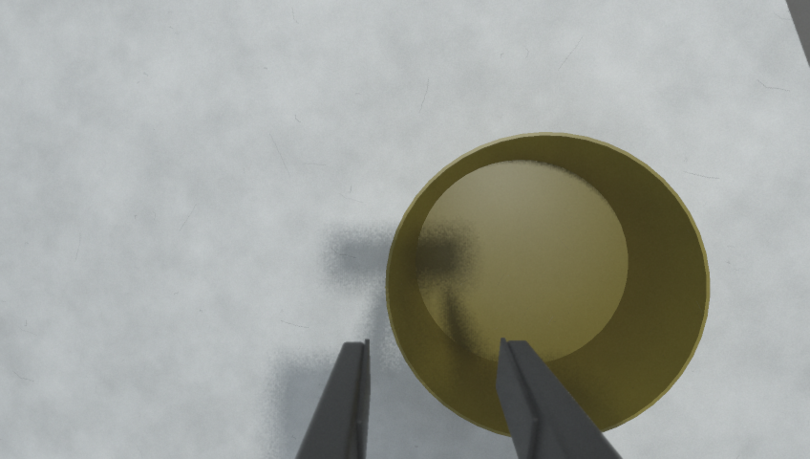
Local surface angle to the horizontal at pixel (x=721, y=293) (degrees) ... 0°
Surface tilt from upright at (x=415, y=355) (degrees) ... 3°
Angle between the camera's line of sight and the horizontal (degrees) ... 81°
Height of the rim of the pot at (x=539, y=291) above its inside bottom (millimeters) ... 79 millimeters
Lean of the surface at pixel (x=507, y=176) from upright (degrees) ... 90°
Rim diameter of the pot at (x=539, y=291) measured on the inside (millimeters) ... 149 millimeters
